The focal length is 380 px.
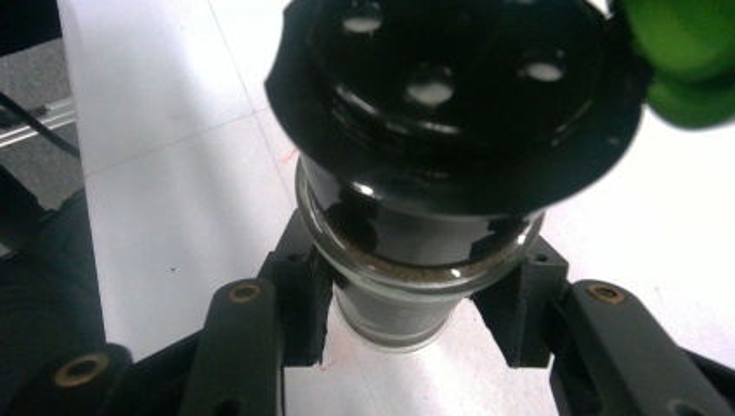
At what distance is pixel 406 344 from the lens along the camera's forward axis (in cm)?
14.1

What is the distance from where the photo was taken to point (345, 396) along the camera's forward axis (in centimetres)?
16.9

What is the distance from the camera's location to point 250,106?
23.9 cm

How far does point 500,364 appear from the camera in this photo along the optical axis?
0.562 feet

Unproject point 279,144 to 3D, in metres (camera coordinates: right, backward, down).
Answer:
(-0.052, -0.226, -0.038)

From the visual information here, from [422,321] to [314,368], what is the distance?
0.097 metres

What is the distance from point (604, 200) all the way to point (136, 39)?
1.056ft

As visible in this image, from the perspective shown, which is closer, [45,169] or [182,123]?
[182,123]

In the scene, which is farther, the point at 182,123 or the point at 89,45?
the point at 89,45

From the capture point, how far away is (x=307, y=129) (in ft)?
0.166

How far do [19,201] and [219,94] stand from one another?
0.776 feet

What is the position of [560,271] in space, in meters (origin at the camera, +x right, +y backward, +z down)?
(0.040, -0.077, 0.013)

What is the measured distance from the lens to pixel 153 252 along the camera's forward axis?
201mm

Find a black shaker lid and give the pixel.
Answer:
(434, 111)

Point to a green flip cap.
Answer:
(683, 52)

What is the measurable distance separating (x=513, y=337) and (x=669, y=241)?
0.549 ft

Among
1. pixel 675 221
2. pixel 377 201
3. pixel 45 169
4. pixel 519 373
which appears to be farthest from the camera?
pixel 45 169

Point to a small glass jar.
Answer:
(394, 319)

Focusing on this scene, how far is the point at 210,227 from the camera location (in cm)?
20.6

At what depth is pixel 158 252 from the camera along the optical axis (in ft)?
0.658
